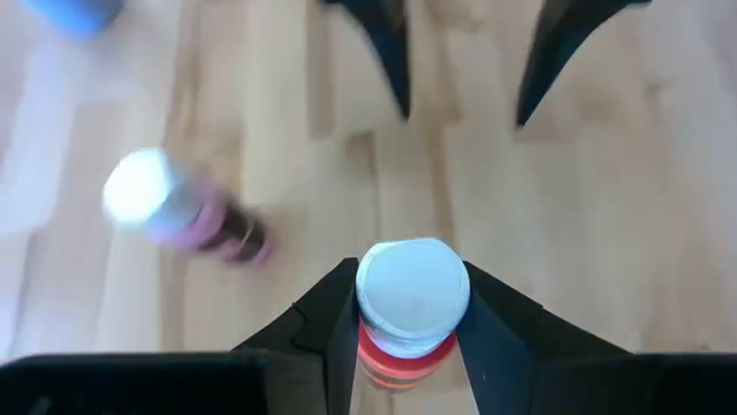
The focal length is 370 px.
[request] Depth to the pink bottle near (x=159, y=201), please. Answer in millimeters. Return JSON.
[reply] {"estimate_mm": 134}
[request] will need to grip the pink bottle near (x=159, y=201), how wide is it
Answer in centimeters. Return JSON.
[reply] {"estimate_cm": 3.0}
